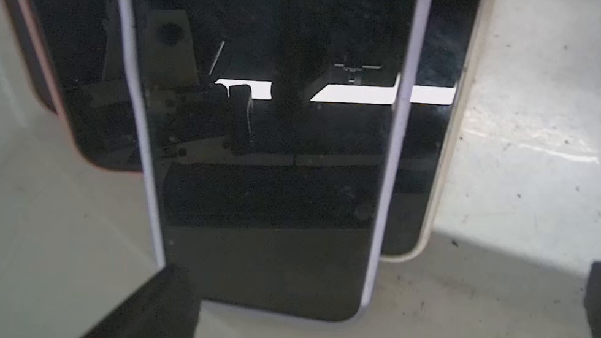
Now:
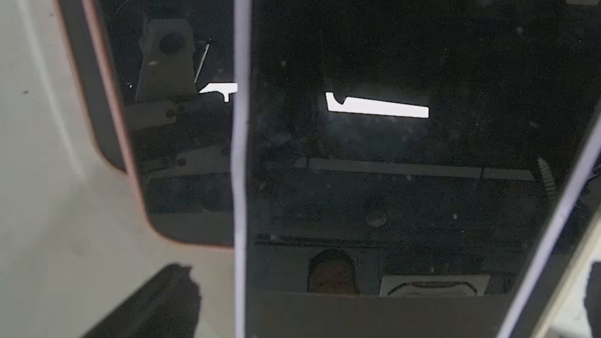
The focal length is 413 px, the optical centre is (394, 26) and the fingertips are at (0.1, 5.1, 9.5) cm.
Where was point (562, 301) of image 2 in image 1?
[439, 199]
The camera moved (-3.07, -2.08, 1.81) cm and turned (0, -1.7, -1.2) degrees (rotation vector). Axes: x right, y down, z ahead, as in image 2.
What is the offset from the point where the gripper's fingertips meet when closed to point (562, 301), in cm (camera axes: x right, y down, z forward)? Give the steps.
Match in image 1: (439, 199)
Lens distortion: small
Without the rotation = (439, 199) rotated by (0, 1.7, 1.2) degrees = (448, 201)
Shift in x = 448 - 562 = -114 px
Pixels from centre = 448 - 394 = 54 px
Depth = (focal length × move right - pixels from centre × move ahead) / shift = (413 × (-3.07) - 54 × 1.81) / (-114) = (-1267.91 - 97.74) / (-114) = -1365.65 / (-114) = 12.0 cm
Right of the camera ≈ 4.9 cm
Down from the camera ≈ 7.4 cm
Offset = (right, down, depth) - fingertips = (4.9, 7.4, 12.0) - (0.1, 5.1, 9.5) = (4.8, 2.3, 2.5) cm
Between the fingers? no
